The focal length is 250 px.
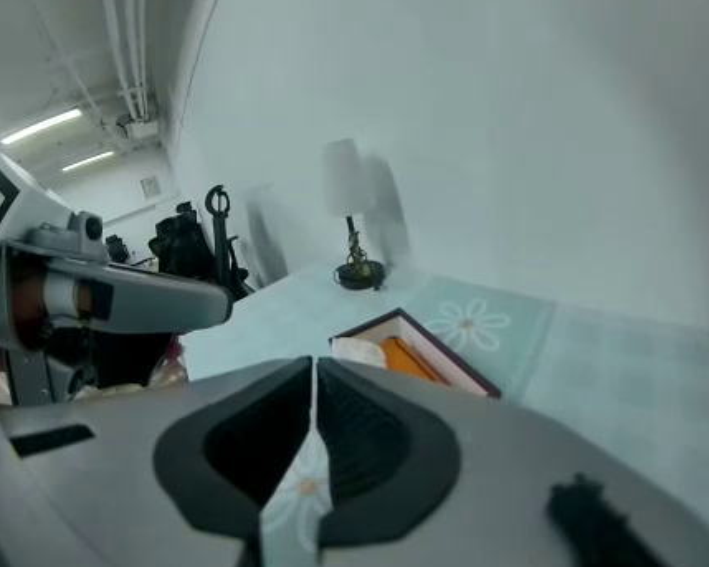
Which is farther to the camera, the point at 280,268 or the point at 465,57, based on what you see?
the point at 280,268

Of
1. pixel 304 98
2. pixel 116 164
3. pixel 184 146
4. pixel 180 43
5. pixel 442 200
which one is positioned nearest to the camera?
pixel 442 200

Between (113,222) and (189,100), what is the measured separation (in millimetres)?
4364

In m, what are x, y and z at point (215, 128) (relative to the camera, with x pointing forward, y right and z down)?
(1.360, -0.969, -1.076)

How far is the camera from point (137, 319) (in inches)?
3.83

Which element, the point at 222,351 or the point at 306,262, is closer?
the point at 222,351

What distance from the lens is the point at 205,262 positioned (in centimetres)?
197.5

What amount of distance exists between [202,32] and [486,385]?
207.0cm

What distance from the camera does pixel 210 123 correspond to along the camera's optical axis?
54.88 inches

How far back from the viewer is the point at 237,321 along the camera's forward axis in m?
0.65

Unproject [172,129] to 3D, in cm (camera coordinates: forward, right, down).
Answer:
(257.8, -262.7, -216.2)

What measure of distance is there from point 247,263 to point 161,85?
3115mm

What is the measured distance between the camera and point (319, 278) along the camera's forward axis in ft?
2.58

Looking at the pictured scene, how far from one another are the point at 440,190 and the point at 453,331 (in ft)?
0.98

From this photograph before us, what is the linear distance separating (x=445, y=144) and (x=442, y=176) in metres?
0.07

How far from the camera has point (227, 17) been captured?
68.0 centimetres

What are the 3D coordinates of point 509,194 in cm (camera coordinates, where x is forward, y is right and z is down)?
(42.6, 30.1, -15.6)

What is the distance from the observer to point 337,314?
23.59 inches

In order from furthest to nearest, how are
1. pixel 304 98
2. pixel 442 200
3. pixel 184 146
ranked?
pixel 184 146
pixel 304 98
pixel 442 200

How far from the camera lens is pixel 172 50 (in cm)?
138.0

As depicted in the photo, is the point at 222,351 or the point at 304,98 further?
the point at 304,98

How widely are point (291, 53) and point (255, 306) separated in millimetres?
841

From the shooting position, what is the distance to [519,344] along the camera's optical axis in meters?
0.40
